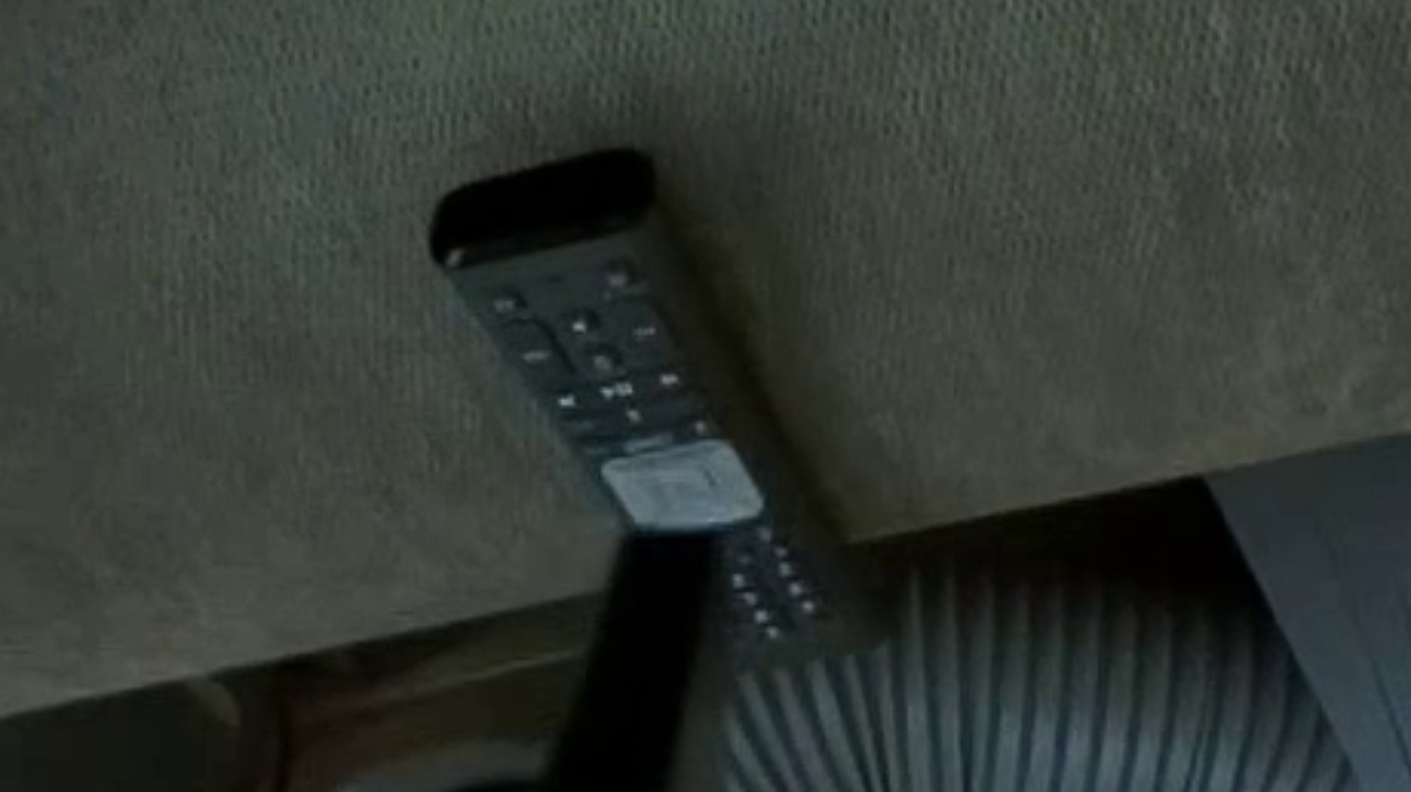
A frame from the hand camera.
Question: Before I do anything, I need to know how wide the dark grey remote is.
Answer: The dark grey remote is approximately 4 cm in width.

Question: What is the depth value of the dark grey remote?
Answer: Along the camera's viewing axis, the dark grey remote is 49 cm out.

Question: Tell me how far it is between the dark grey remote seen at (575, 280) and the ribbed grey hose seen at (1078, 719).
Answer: The dark grey remote seen at (575, 280) and the ribbed grey hose seen at (1078, 719) are 39 cm apart.

